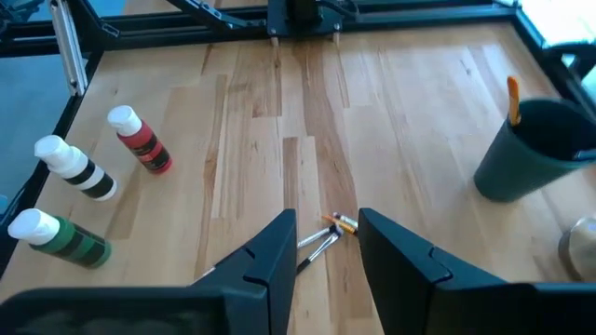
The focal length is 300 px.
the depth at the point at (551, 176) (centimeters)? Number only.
27.8

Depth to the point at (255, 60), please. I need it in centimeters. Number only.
50.3

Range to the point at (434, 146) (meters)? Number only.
0.400

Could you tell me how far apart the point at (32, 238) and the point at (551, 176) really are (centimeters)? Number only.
46.8

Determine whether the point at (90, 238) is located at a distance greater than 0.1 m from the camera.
Yes

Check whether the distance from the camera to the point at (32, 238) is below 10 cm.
No

